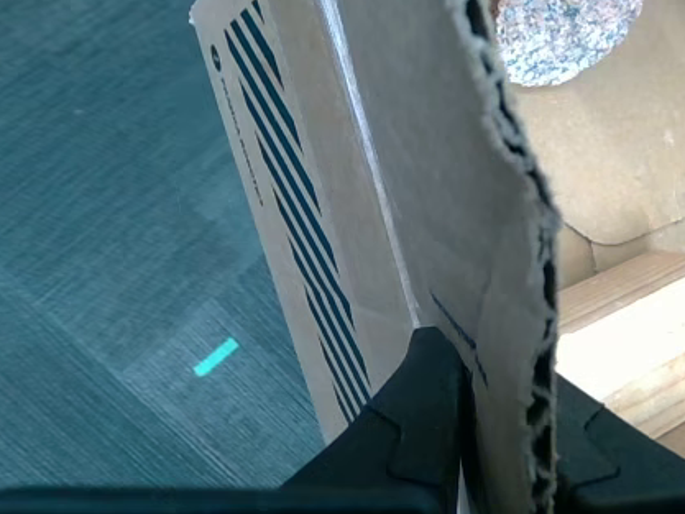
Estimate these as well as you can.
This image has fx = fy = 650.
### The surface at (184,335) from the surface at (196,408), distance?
1.4 inches.

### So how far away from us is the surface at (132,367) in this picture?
12.9 inches.

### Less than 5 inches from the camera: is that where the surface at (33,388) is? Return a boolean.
False

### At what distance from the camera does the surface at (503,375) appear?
2.8 inches.

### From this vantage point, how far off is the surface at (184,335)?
12.9 inches.

